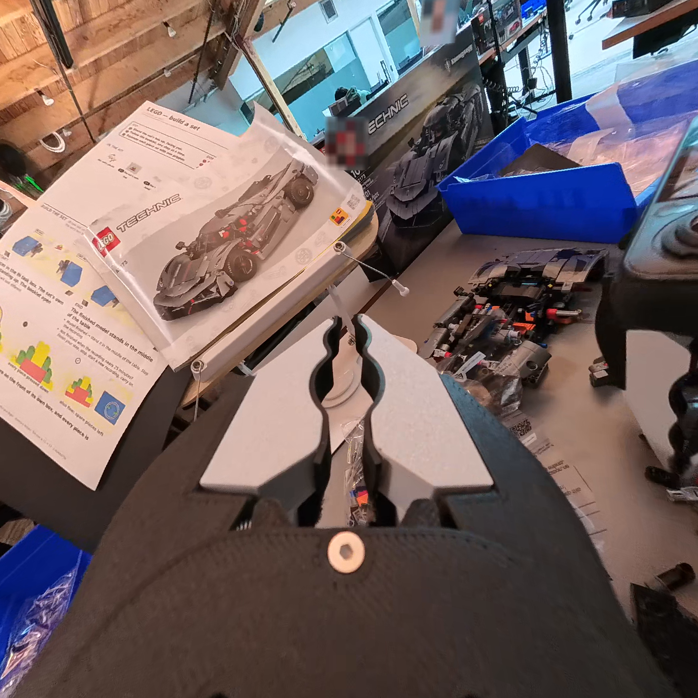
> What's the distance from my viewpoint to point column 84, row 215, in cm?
35.7 cm
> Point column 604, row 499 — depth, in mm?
202 mm
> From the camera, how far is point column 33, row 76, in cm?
358.0 cm
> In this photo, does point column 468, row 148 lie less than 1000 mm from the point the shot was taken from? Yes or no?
Yes
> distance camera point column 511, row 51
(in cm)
239.2 cm
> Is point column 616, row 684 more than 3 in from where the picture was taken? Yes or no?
No
